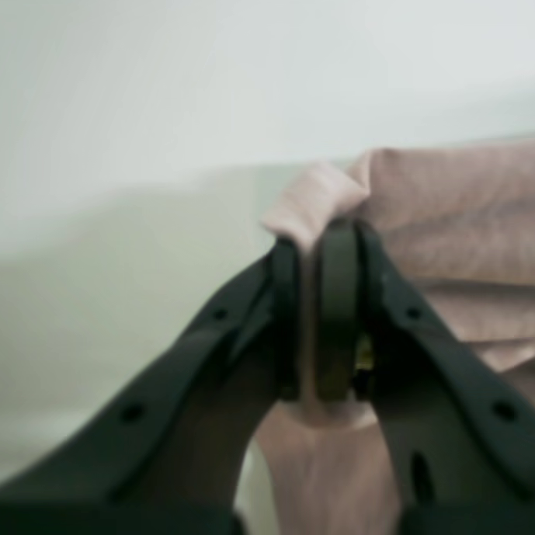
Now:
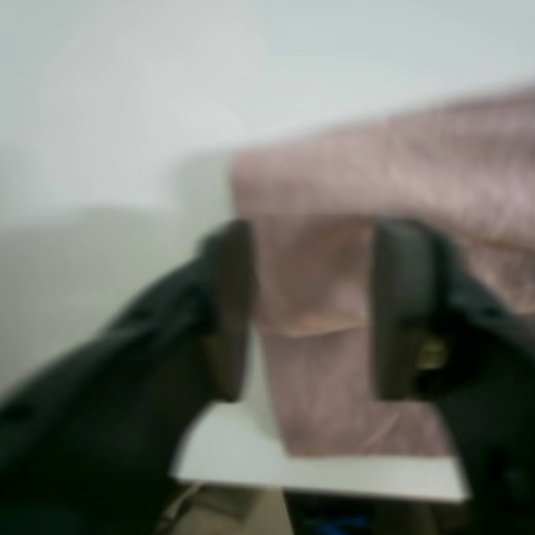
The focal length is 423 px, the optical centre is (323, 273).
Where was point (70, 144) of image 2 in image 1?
[51, 298]
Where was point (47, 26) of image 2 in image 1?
[39, 192]
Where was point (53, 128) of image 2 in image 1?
[33, 283]
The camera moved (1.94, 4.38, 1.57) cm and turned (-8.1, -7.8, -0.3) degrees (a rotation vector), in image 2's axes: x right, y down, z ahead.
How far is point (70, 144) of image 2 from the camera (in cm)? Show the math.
Match in image 1: (51, 298)
Lens distortion: small
With the camera's turn undone = (51, 298) rotated by (8.1, 7.8, 0.3) degrees = (126, 237)
Parallax in y = 237 - 144 = 93 px
Pixels from centre = 237 - 273 = -36 px
Depth = (focal length * move down - pixels from centre * move ahead) / parallax = (423 * 4.38 - (-36) * 1.57) / 93 = (1852.74 - (-56.52)) / 93 = 1909.26 / 93 = 20.5 cm
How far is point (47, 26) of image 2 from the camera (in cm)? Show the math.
Match in image 1: (39, 192)
Lens distortion: small
With the camera's turn undone = (39, 192) rotated by (8.1, 7.8, 0.3) degrees = (108, 135)
Parallax in y = 135 - 26 = 109 px
Pixels from centre = 135 - 273 = -138 px
Depth = (focal length * move down - pixels from centre * move ahead) / parallax = (423 * 4.38 - (-138) * 1.57) / 109 = (1852.74 - (-216.66)) / 109 = 2069.4 / 109 = 19.0 cm
